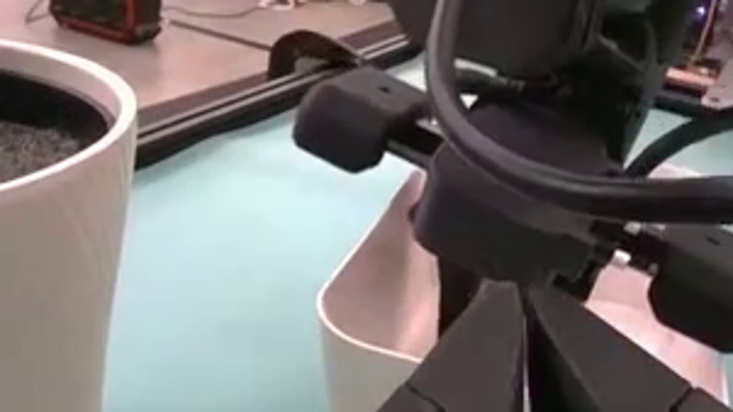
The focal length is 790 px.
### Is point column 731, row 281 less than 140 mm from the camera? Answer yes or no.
No.

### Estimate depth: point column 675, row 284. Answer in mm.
266

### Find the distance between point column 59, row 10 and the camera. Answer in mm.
3938

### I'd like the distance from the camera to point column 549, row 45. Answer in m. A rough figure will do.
0.19

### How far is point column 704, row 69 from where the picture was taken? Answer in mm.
784

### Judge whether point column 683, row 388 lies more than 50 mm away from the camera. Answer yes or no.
Yes.

